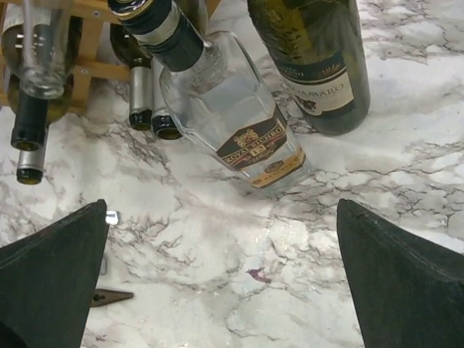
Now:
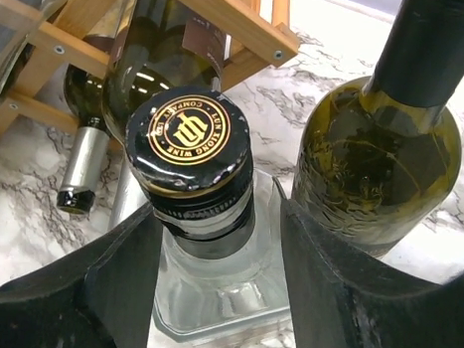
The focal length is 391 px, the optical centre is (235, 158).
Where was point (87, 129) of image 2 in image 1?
[135, 68]
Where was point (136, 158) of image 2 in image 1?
[112, 6]
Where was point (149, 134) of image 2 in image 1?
out of view
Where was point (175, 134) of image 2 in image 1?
out of view
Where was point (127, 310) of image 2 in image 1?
on the gripper
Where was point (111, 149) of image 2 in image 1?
hidden
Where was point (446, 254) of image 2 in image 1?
[438, 78]
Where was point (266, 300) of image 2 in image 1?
[235, 97]
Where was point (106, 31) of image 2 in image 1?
out of view
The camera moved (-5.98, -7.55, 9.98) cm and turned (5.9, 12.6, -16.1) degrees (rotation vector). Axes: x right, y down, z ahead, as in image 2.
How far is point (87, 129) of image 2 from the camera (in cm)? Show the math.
Same point in image 1: (135, 68)
Lens distortion: small
Corrected for the turn = (135, 68) rotated by (-5.9, -12.6, 16.1) degrees = (67, 66)
Parallax in y = 66 - 129 = -63 px
Pixels from centre = 66 - 158 = -92 px
Depth = (focal length × move down - pixels from centre × move ahead) / parallax = (391 × (-7.55) - (-92) × 9.98) / (-63) = (-2952.05 - (-918.16)) / (-63) = -2033.89 / (-63) = 32.3 cm
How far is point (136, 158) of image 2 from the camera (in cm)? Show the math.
Same point in image 1: (112, 6)
Lens distortion: small
Corrected for the turn = (112, 6) rotated by (-5.9, -12.6, 16.1) degrees = (63, -2)
Parallax in y = -2 - 158 = -160 px
Pixels from centre = -2 - 158 = -160 px
Depth = (focal length × move down - pixels from centre × move ahead) / parallax = (391 × (-7.55) - (-160) × 9.98) / (-160) = (-2952.05 - (-1596.8)) / (-160) = -1355.25 / (-160) = 8.5 cm
